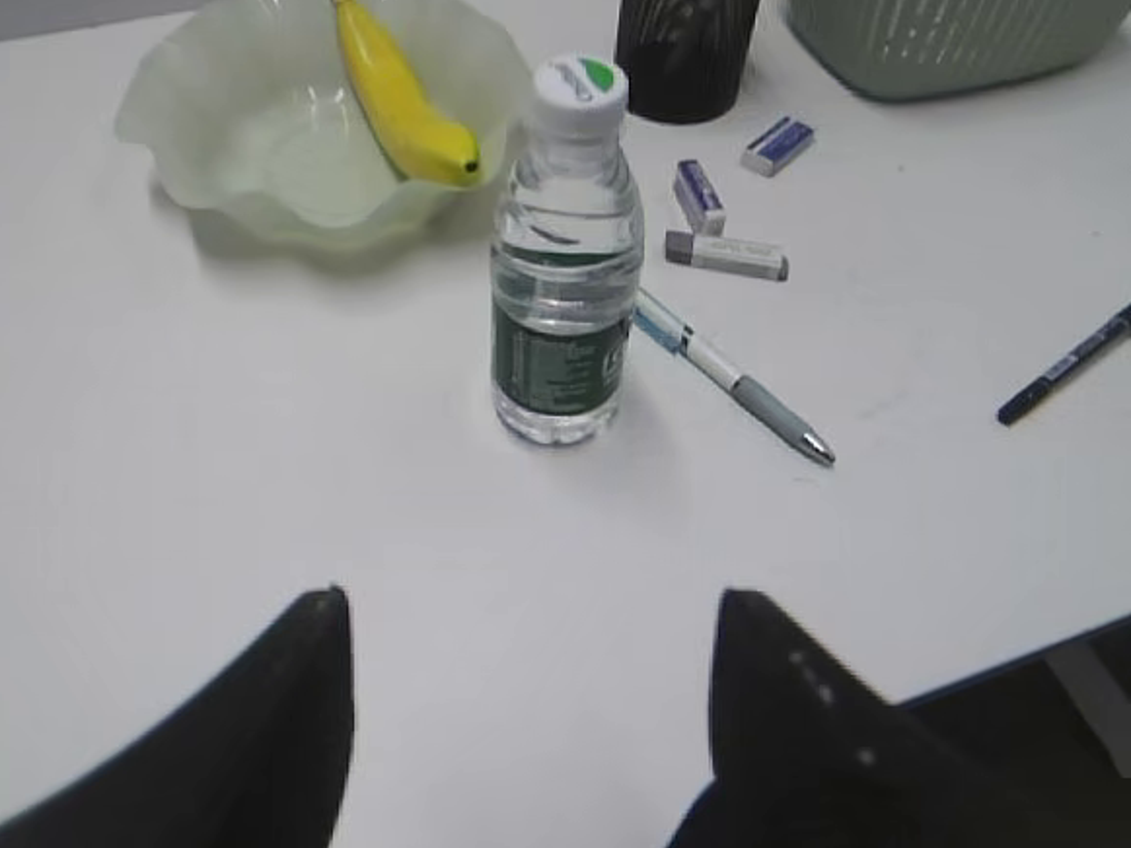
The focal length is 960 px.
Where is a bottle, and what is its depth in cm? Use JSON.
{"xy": [561, 282], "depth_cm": 34.2}
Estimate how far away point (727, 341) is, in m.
0.465
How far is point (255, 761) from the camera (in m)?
0.082
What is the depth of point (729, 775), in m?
0.110
